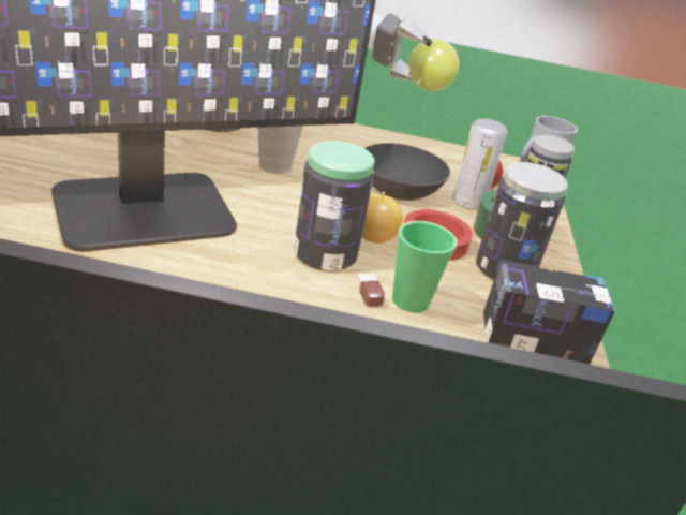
1. Can you tell if the point at (138, 118) is more than 160cm away from the camera? Reply YES or NO.
NO
2. Which of these two is further from the camera: the jar near (521, 217), the bowl near (406, 171)?
the bowl
3. What is the distance between the camera and the monitor near (170, 87)? In centimetres, please.
83.4cm
4. Is the point at (432, 187) or is the cup near (420, 264) the farther one from the camera?
the point at (432, 187)
5. Estimate the distance between the camera and the point at (110, 145). In centimetres, please.
106.2cm
6. Order the point at (558, 148) and the point at (304, 19) by distance to the camera: which is closest?
the point at (304, 19)
